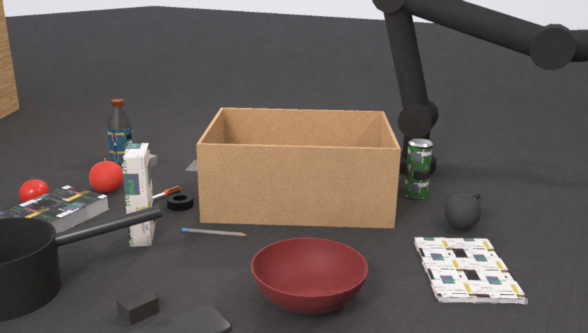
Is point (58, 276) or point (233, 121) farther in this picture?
point (233, 121)

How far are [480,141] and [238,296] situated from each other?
3.602ft

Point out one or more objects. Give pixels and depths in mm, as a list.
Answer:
- box (138, 191): 1019 mm
- book (467, 271): 966 mm
- can (418, 168): 1255 mm
- bowl (309, 274): 950 mm

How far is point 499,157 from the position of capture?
5.200 feet

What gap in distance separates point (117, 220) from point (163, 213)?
29.0 centimetres

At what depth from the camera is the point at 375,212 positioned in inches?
44.66

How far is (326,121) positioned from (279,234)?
14.81 inches

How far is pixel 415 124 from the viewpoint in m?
1.394

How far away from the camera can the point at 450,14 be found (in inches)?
49.43

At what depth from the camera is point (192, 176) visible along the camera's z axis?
1.408 m

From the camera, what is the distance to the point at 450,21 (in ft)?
4.141

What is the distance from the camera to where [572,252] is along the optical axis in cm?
105.9

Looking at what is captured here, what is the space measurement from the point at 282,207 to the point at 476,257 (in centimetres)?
38.4

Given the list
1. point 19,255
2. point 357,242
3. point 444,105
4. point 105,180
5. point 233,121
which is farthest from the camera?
point 444,105

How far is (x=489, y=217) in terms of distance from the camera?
1201 mm

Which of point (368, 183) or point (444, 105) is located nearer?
point (368, 183)

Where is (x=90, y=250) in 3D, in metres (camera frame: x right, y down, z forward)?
(-0.378, 0.156, 1.039)

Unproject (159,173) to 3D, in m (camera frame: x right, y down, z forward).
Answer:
(-0.343, 0.019, 1.423)
